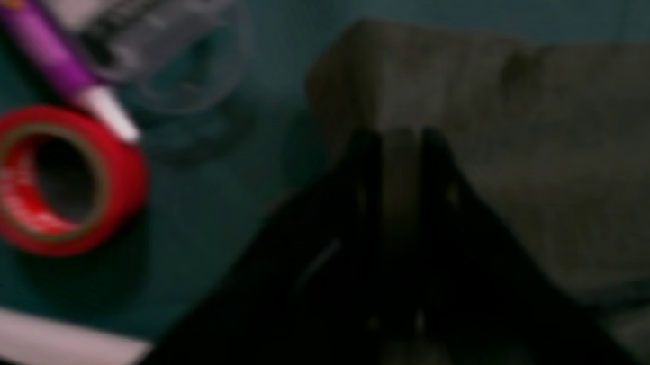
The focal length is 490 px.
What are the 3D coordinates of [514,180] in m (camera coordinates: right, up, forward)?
(0.059, 0.001, 0.145)

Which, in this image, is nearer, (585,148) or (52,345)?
(585,148)

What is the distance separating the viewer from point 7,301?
193mm

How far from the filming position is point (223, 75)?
168 mm

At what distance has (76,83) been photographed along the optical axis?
162 millimetres

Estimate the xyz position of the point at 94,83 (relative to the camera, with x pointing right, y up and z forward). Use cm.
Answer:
(-6.9, 3.0, 16.2)

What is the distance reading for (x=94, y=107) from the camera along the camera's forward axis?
0.164m

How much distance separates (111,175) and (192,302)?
0.170ft

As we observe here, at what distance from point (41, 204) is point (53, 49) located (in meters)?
0.053

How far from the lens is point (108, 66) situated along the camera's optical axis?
15.8 cm

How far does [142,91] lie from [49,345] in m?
0.090

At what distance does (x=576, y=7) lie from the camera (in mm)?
144

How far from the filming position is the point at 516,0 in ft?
0.483

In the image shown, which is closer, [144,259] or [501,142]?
[501,142]

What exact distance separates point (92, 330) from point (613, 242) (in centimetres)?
18.4

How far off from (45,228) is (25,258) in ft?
0.085

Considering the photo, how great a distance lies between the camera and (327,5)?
159 millimetres

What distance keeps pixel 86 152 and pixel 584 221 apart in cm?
15.7

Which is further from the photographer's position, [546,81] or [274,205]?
[274,205]

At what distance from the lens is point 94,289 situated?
0.612 feet

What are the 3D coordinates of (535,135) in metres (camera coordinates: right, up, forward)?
(0.065, 0.015, 0.144)
